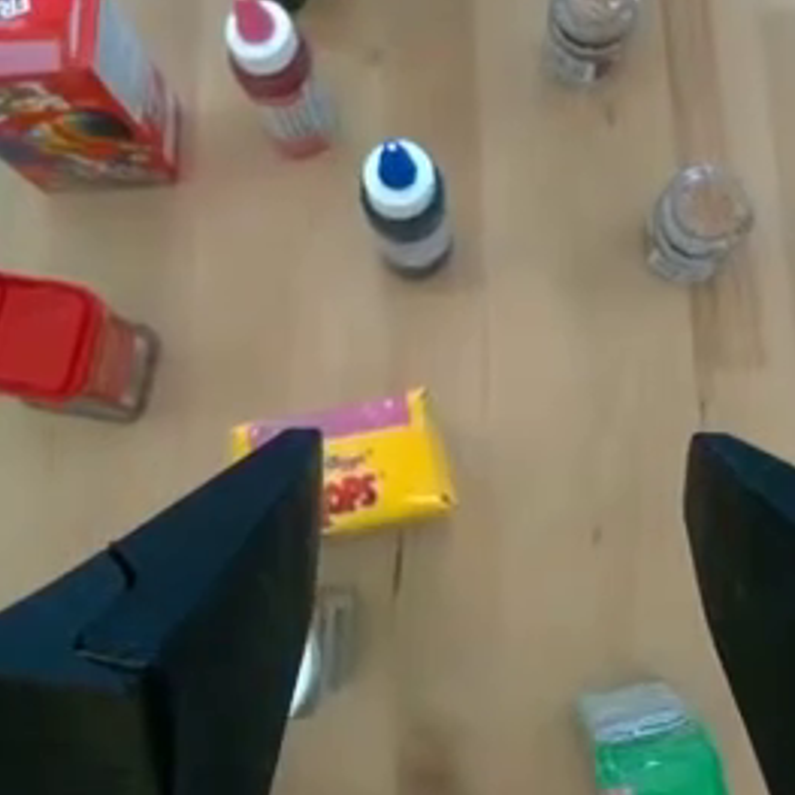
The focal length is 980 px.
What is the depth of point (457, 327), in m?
0.459
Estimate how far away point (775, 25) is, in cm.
48.3
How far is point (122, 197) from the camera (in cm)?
48.8
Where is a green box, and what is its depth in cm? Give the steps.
Location: (663, 763)
Edge pixels: (596, 778), (717, 753)
Apparent span = √((717 − 596)² + (778 − 753)²) = 124 px
Actual span ≈ 3.8 cm
Distance = focal length × actual span / apparent span = 980 × 3.8 / 124 = 30.0 cm
